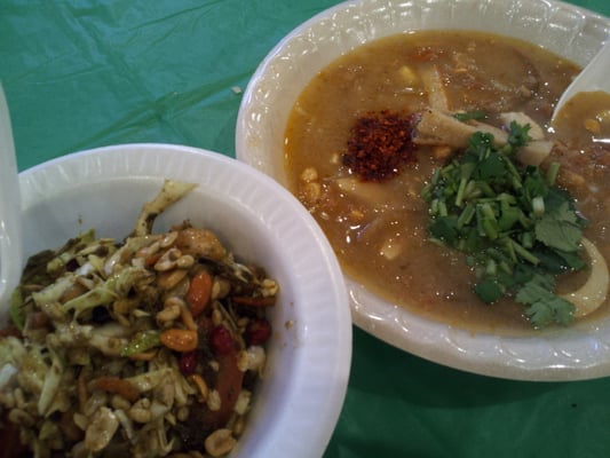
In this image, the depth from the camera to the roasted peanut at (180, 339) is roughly 30 centimetres.
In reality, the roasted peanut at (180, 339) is 1 centimetre wide.
